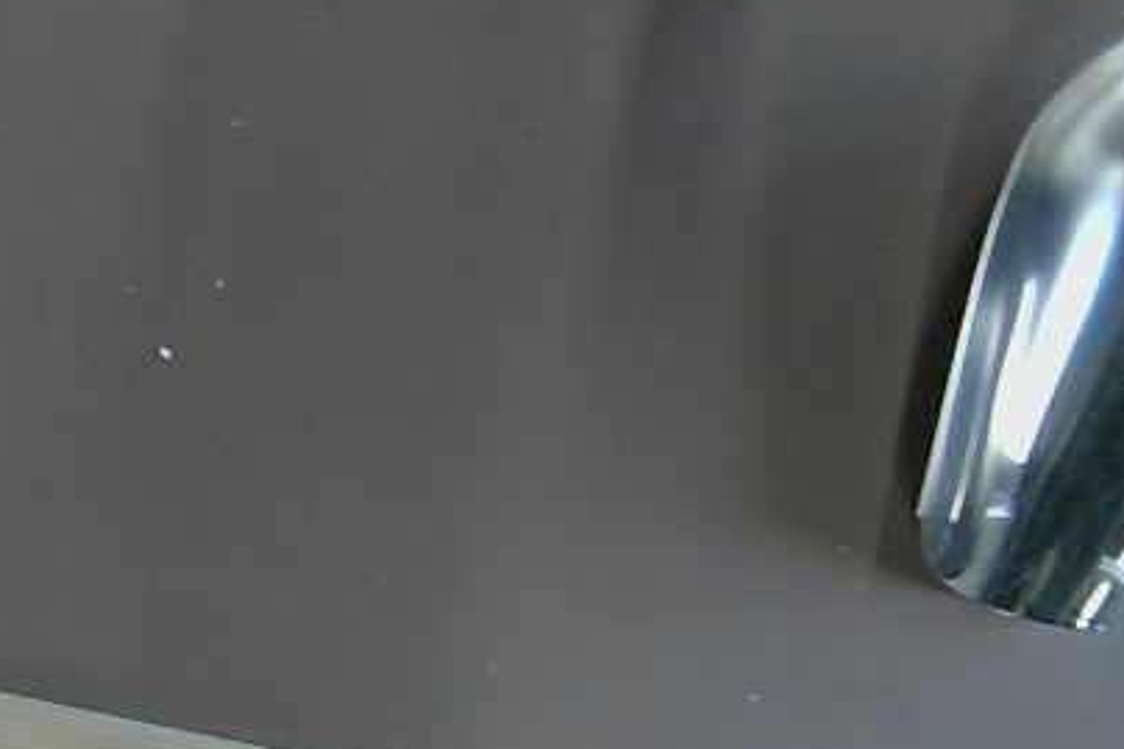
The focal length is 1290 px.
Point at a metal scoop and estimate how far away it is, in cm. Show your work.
Pixel: (1100, 474)
Edges: (1097, 59), (1097, 627)
Size in pixels = 627 - 59 = 568 px
Real size ≈ 13.0 cm
Depth = focal length * real size / size in pixels = 1290 * 13.0 / 568 = 29.5 cm
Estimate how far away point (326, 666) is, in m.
0.339
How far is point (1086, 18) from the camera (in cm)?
32.1
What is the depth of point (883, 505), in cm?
32.6
